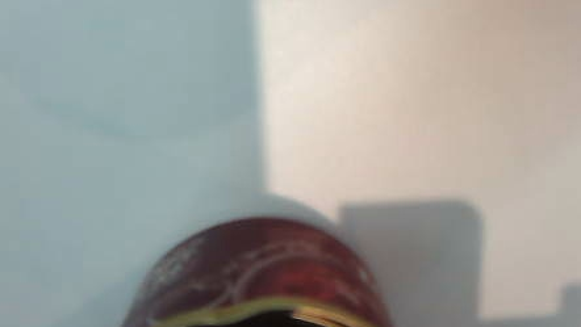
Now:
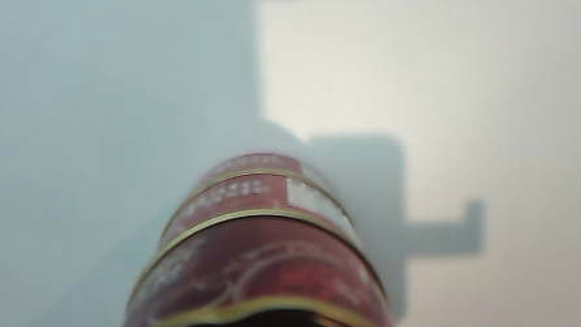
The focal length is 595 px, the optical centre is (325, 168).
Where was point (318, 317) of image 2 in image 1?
moved
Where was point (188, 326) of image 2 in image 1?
on the gripper
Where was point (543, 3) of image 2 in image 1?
out of view
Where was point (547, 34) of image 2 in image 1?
out of view
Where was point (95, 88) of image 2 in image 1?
out of view
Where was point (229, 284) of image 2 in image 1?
on the gripper
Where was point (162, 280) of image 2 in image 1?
on the gripper
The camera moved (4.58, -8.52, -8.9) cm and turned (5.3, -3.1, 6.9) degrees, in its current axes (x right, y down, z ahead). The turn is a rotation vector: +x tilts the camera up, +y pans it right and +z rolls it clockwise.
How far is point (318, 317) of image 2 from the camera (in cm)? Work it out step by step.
Same point in image 1: it moved, so can't triangulate
Depth: about 8.6 cm
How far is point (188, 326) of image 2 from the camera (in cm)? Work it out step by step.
Same point in image 1: it moves with the camera, so can't triangulate
Depth: about 8.3 cm
